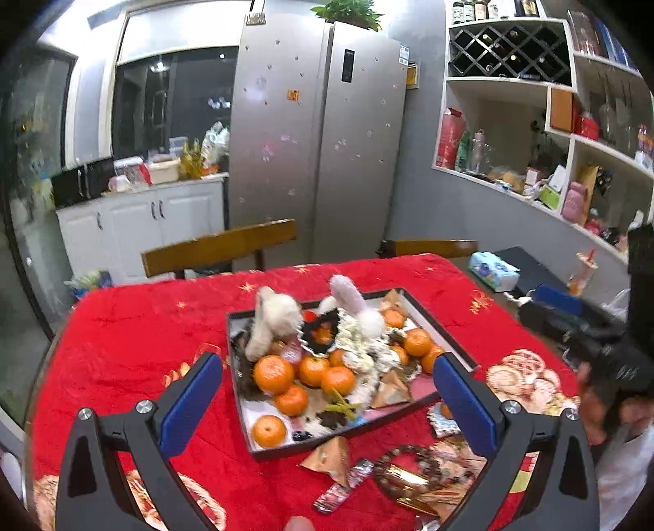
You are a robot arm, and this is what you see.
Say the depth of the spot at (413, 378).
311 millimeters

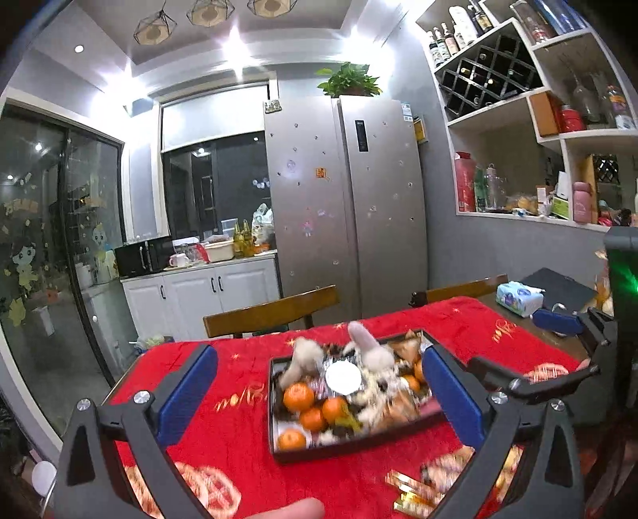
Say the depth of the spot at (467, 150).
1049 millimeters

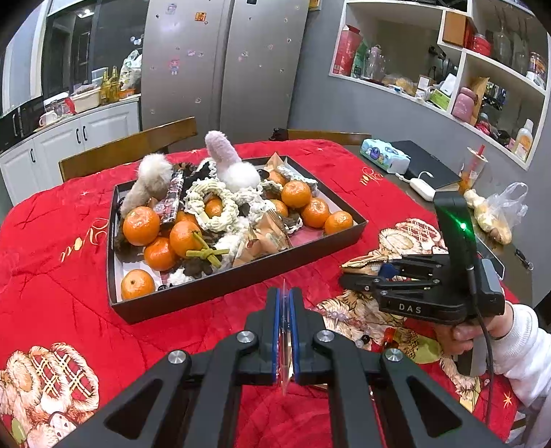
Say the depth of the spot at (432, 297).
148 millimeters

